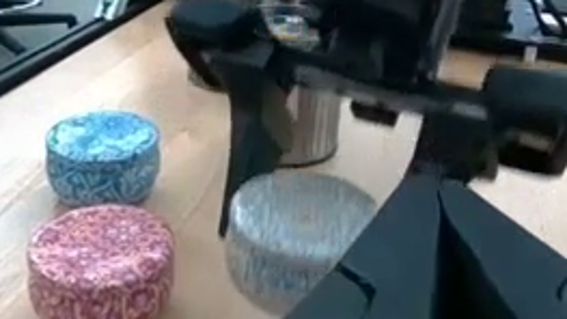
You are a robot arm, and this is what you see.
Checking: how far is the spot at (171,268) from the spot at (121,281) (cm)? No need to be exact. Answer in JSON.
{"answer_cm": 3}
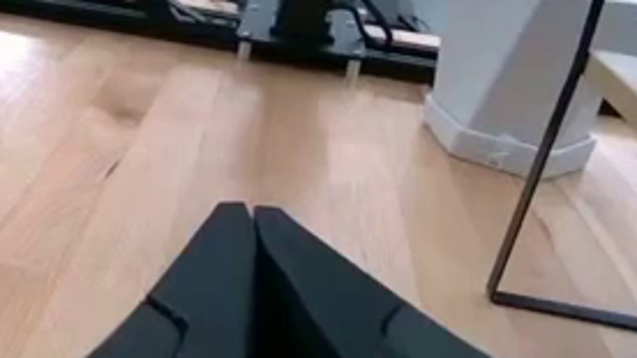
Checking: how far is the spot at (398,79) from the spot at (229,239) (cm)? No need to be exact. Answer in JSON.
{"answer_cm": 68}
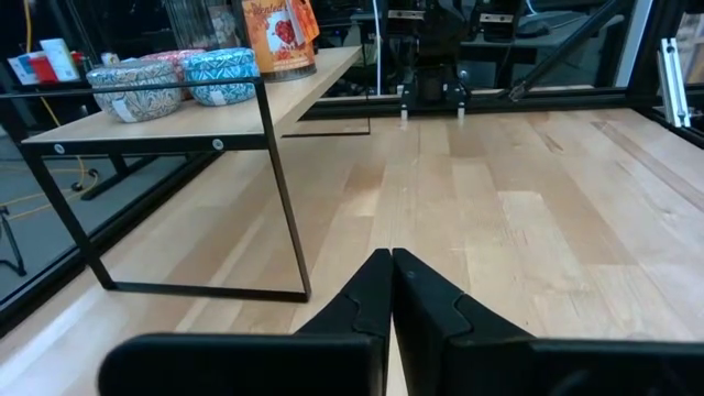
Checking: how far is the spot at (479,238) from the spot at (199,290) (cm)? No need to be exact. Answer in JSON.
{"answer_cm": 27}
